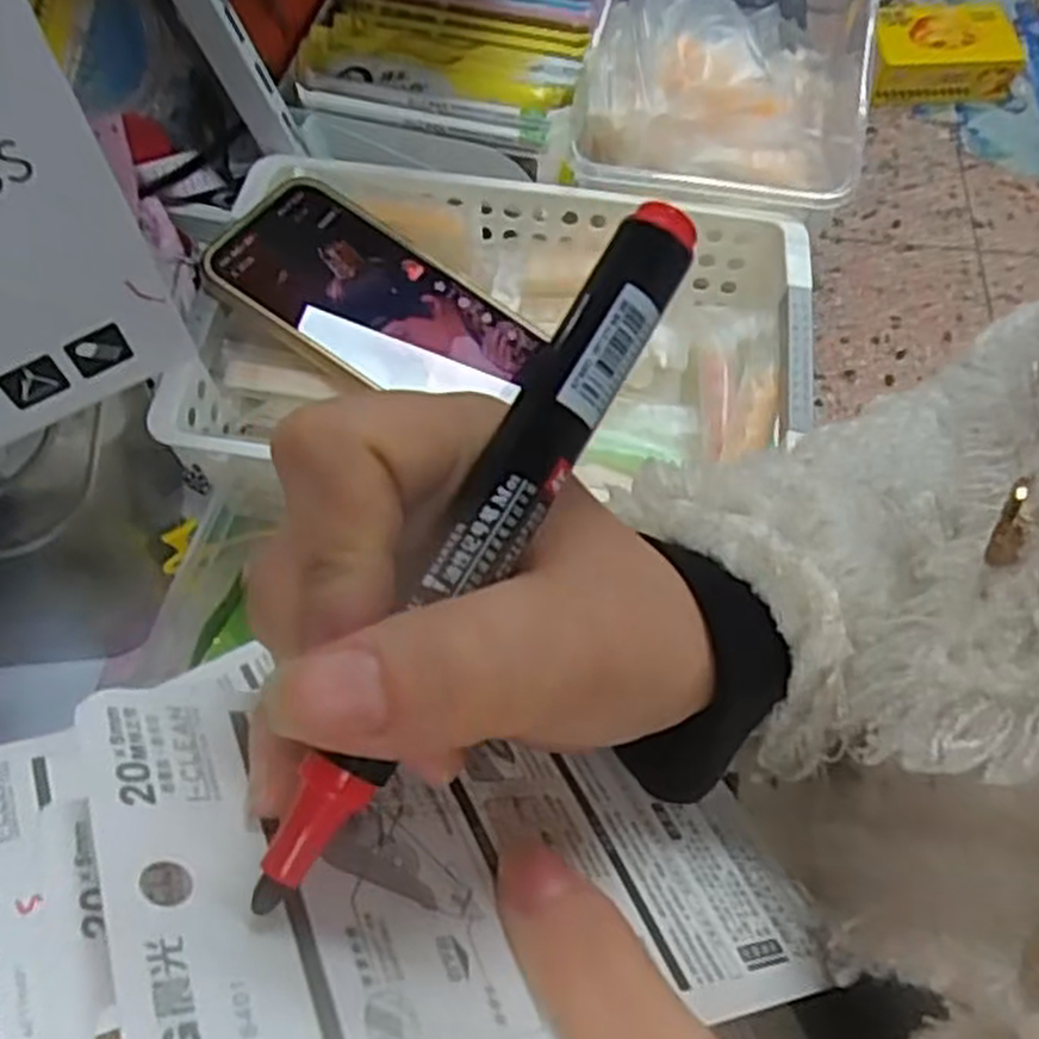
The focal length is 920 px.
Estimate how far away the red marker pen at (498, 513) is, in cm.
16.1
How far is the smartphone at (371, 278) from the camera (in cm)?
41.0
